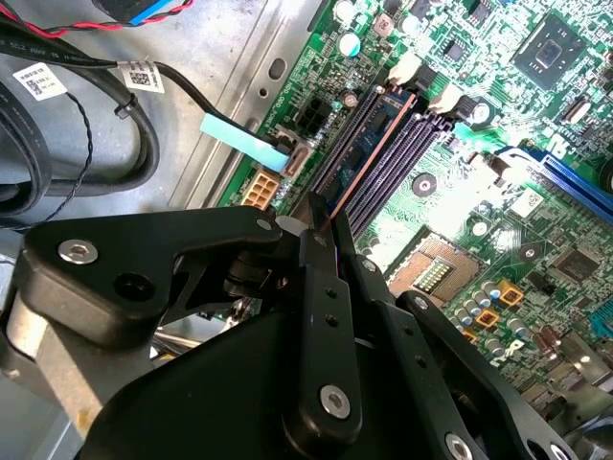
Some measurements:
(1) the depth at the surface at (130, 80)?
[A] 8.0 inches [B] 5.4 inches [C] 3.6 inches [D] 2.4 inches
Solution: B
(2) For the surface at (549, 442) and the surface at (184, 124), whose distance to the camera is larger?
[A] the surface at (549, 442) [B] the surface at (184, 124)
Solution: B
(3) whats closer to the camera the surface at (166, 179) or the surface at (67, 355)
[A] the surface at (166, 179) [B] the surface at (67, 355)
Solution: B
